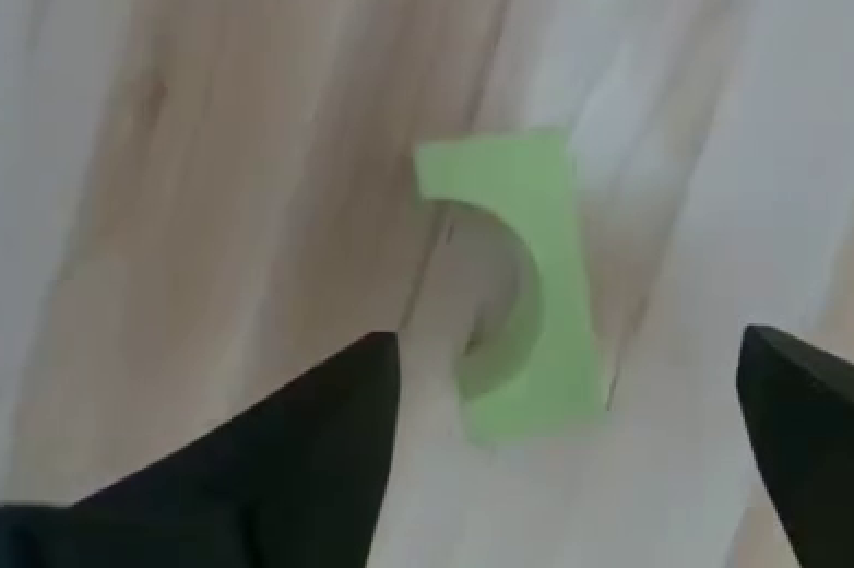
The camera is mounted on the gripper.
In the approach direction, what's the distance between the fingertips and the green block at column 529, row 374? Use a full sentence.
Looking down the gripper's axis, the fingertips are behind the green block at column 529, row 374 by 30 mm.
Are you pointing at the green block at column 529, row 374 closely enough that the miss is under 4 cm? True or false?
True.
